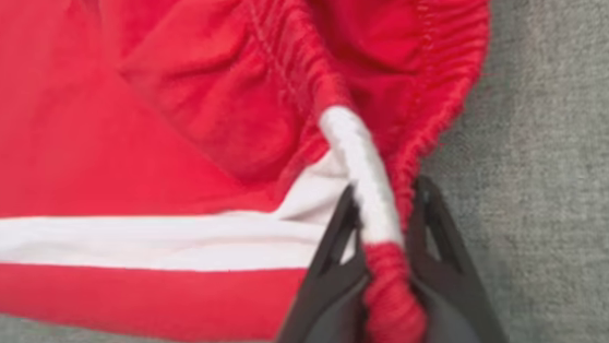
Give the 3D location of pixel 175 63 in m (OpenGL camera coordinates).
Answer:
(-0.029, 0.025, -0.126)

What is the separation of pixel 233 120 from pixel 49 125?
0.074 meters

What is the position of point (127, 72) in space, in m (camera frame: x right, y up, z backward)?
(-0.042, 0.024, -0.133)

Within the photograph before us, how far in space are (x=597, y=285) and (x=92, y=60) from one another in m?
0.148

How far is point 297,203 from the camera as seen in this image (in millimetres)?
121

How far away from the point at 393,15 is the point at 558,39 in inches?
1.38

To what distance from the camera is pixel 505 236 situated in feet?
0.331

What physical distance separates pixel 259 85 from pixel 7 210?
9.9cm

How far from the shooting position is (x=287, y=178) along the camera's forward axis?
0.127 metres

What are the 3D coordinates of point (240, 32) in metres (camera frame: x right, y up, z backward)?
(-0.014, 0.032, -0.123)

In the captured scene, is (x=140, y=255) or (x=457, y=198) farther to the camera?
(x=140, y=255)

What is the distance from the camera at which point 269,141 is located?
0.126m

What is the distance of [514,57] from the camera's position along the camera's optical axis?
0.104 metres

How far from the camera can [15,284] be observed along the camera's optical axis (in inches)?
6.59

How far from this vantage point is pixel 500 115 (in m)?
0.104

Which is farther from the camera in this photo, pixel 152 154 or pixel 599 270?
pixel 152 154

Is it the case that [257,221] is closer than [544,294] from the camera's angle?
No

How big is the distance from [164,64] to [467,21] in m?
0.069

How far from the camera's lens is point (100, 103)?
0.530ft

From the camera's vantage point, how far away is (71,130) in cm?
16.5
